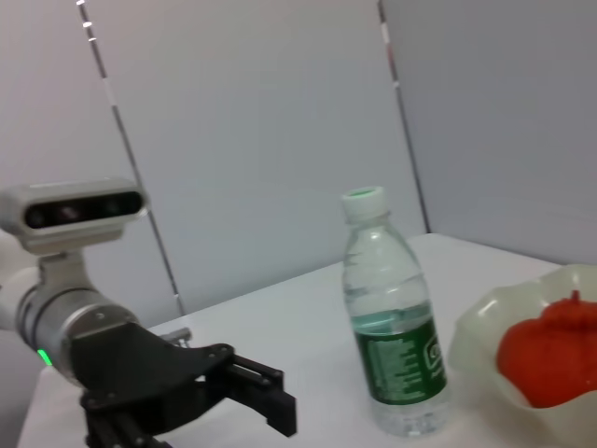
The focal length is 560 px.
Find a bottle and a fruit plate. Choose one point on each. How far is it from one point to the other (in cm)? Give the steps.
Bottle: at (392, 316), depth ≈ 38.0 cm
Fruit plate: at (485, 354), depth ≈ 42.3 cm
Offset across the image ≈ 8.3 cm
Depth offset = 42.3 − 38.0 = 4.3 cm
Total distance = √(offset across the image² + depth offset²) = √(8.3² + 4.3²) = 9.3 cm
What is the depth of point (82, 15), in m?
0.70
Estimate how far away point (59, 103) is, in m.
0.71
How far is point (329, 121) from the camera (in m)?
0.82
